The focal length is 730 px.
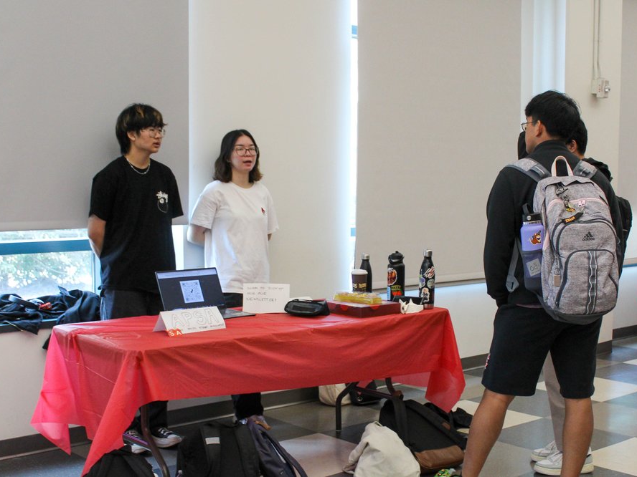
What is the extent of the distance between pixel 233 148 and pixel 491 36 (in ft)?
7.53

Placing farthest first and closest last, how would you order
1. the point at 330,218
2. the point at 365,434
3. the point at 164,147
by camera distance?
1. the point at 330,218
2. the point at 164,147
3. the point at 365,434

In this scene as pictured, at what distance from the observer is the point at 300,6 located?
12.9ft

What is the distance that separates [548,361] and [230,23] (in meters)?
2.21

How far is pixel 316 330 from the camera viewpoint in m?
2.69

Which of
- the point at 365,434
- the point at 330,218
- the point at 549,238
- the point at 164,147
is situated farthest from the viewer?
the point at 330,218

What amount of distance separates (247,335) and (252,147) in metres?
1.27

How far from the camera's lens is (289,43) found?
389 cm

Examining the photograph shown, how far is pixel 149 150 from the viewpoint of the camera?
10.4 feet

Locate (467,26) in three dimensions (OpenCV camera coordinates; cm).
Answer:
(97, -138, 476)

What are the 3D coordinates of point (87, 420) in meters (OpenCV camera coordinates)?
(-0.79, 0.62, 2.48)

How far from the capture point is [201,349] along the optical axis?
240 cm

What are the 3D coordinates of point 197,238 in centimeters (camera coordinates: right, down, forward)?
(-59, 0, 355)

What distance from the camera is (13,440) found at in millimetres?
3118

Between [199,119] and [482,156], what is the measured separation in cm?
213

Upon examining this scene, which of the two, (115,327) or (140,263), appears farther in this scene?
(140,263)

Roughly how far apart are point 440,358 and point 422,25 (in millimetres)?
2277

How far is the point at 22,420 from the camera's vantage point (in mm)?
3145

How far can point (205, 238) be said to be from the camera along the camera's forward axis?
357 cm

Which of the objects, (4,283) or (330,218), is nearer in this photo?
(4,283)

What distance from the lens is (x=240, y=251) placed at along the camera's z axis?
11.4ft

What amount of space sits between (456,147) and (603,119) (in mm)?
1430

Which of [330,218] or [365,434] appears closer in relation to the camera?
[365,434]
